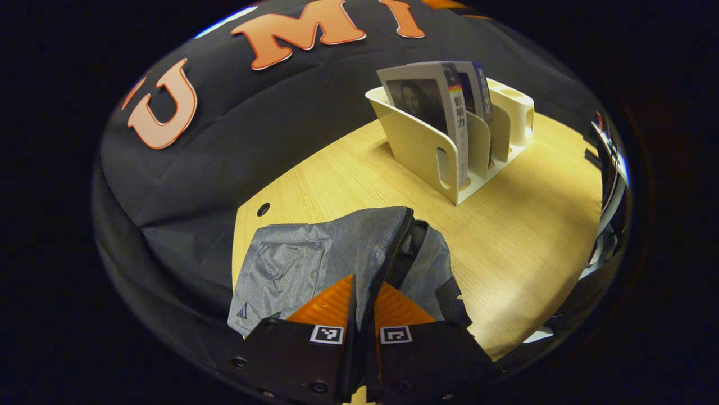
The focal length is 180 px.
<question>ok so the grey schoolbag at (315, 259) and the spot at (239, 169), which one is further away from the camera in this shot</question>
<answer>the spot at (239, 169)</answer>
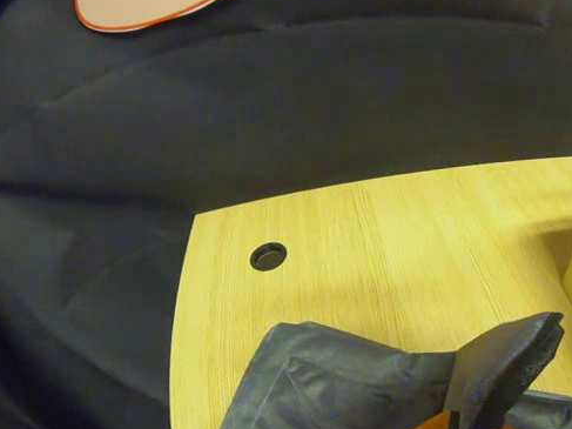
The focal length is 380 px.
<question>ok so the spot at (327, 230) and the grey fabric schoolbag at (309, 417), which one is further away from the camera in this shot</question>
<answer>the spot at (327, 230)</answer>
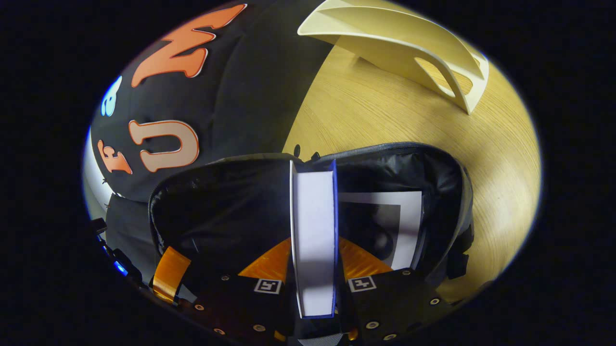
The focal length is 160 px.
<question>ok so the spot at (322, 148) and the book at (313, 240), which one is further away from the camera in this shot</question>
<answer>the spot at (322, 148)</answer>
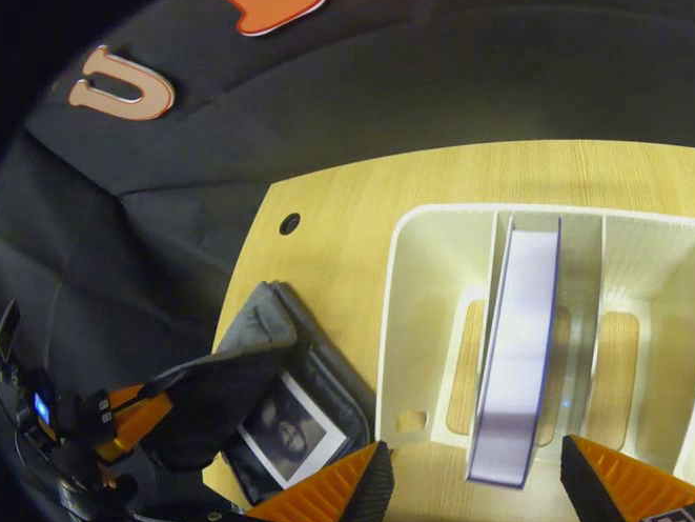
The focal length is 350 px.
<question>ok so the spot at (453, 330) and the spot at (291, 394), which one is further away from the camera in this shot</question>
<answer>the spot at (291, 394)</answer>
